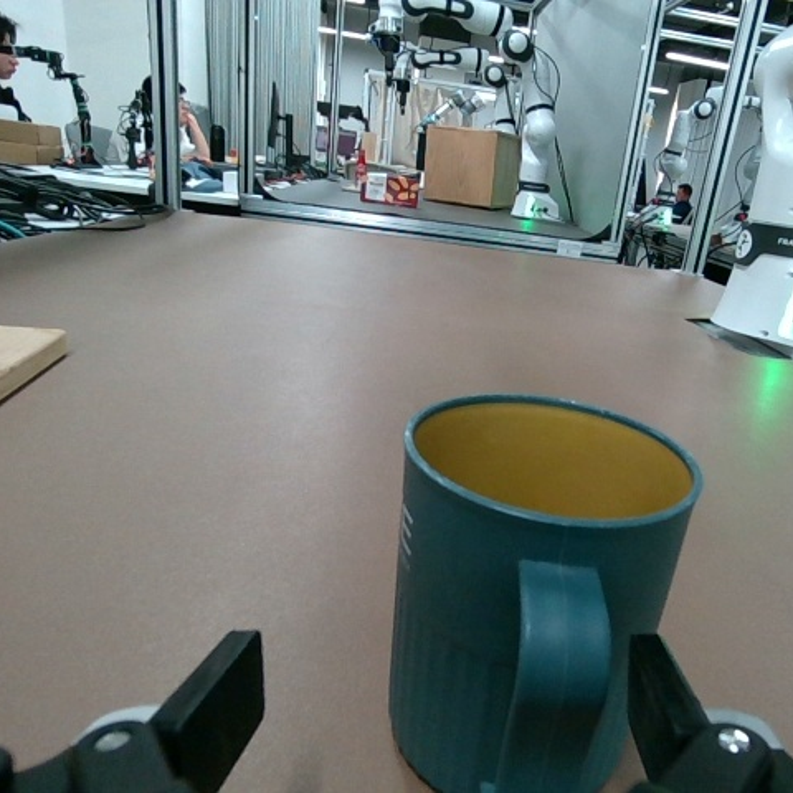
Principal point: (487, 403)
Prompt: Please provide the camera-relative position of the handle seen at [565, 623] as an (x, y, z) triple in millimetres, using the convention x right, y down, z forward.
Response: [16, 45, 130]

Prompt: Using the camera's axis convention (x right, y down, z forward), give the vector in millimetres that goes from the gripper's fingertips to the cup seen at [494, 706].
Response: [12, 12, -7]

